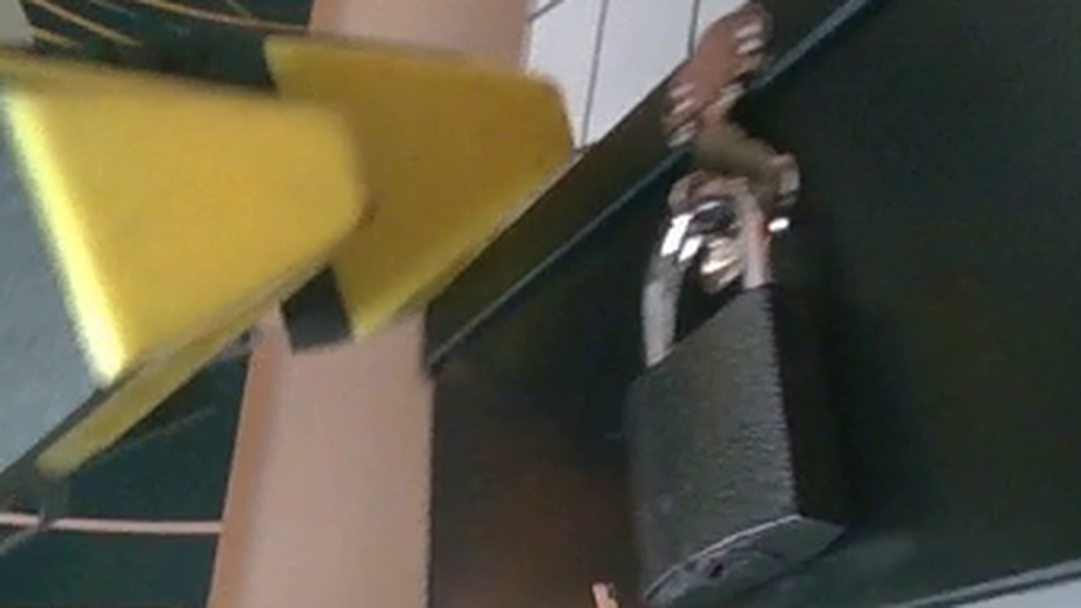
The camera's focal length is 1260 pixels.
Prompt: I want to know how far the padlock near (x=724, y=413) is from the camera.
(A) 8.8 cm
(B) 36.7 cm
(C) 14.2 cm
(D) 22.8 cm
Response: C

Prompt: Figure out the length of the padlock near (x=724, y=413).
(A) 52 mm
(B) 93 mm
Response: A

